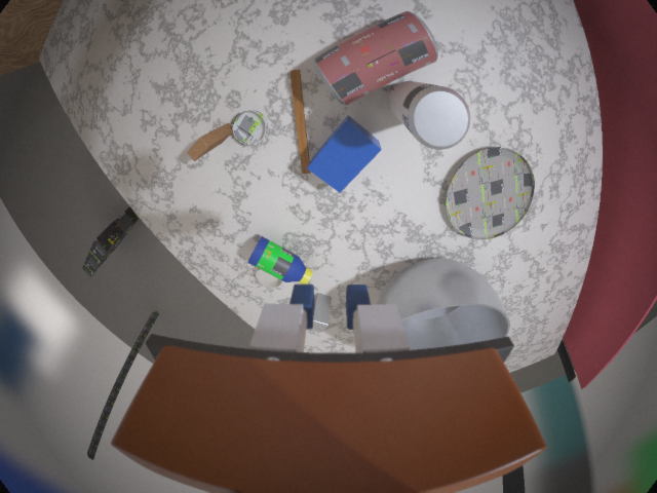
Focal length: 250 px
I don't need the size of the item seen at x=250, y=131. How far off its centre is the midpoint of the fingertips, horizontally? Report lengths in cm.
13.5
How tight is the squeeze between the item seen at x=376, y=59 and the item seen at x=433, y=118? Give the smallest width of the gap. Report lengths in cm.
0.8
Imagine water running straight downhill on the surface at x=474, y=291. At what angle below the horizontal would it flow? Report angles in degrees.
88
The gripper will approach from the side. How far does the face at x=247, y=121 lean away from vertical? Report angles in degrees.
90
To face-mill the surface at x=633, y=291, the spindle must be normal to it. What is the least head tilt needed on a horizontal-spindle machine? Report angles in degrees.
0
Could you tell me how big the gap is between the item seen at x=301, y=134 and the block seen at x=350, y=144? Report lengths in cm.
0.4
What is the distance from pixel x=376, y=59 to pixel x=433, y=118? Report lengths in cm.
9.2
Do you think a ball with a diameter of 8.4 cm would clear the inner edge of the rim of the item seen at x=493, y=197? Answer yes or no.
Yes
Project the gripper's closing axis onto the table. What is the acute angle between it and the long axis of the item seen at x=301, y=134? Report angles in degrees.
86
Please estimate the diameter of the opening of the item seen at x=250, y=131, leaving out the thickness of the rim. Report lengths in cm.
4.7
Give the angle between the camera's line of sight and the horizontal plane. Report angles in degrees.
51
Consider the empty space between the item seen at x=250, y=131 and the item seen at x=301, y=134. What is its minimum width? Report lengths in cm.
3.9
